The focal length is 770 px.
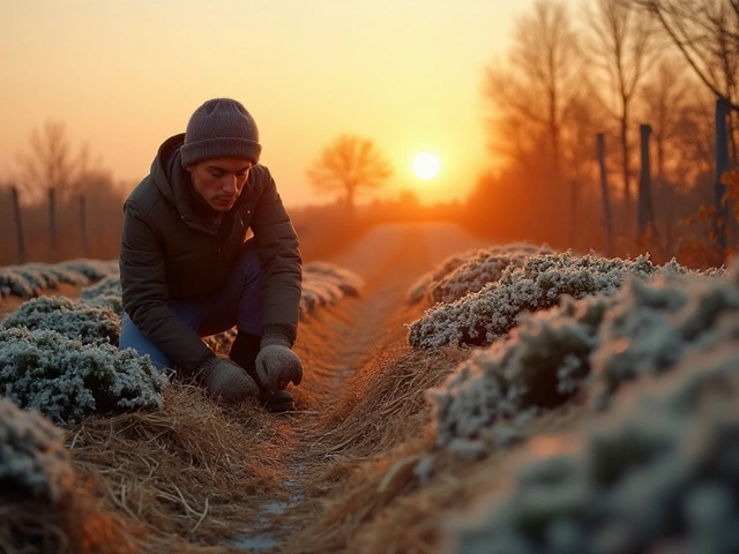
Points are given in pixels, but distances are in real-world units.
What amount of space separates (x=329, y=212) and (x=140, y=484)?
6856 cm

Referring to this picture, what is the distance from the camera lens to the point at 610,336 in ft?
7.92

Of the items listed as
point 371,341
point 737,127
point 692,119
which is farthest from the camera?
point 692,119

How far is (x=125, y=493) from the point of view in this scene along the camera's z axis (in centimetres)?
371

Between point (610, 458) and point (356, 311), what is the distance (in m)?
16.1

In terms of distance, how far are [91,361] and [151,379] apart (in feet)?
1.39

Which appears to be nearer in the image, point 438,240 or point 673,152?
point 673,152

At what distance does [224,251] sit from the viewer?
6426 mm

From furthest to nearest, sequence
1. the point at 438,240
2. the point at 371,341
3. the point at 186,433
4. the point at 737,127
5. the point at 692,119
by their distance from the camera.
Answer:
1. the point at 438,240
2. the point at 692,119
3. the point at 737,127
4. the point at 371,341
5. the point at 186,433

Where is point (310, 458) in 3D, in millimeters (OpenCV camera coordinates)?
(-393, 1202, 5113)

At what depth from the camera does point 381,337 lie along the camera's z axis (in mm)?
11039

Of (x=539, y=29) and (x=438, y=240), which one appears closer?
(x=539, y=29)

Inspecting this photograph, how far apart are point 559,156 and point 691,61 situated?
27320mm

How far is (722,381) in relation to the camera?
159cm

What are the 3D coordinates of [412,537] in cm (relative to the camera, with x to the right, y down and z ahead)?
(13, 78, 233)

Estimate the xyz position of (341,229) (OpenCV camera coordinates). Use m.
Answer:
(-1.97, -3.34, 53.91)

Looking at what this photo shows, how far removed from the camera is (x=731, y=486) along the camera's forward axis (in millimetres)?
1366

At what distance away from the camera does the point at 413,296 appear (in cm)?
1416

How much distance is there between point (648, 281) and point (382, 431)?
2.04m

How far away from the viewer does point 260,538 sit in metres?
3.53

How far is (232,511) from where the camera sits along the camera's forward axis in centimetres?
393

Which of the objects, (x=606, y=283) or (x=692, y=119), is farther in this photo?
(x=692, y=119)

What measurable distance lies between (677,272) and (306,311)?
804cm
